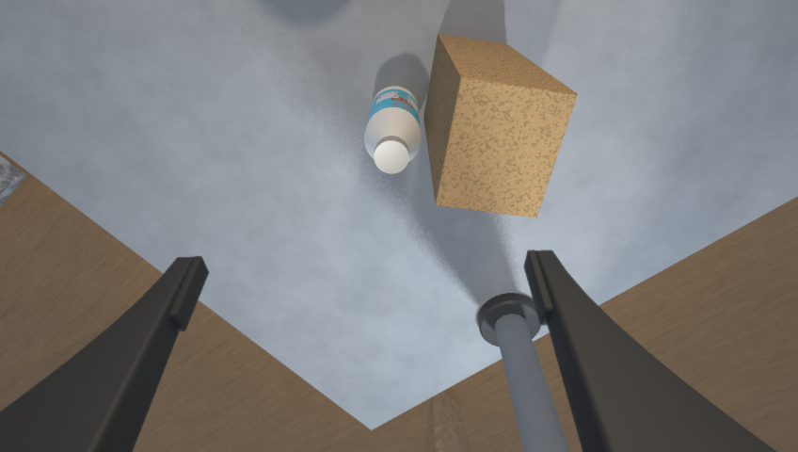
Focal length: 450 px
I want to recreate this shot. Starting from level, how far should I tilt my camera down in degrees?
61 deg
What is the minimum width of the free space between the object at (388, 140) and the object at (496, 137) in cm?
0.7 cm
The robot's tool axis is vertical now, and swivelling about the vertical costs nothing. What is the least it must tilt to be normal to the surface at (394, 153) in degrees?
0 deg
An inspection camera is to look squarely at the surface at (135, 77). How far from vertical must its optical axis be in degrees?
0 deg
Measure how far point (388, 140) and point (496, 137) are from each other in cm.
10.9 cm
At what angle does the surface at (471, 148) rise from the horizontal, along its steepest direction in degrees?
0 deg
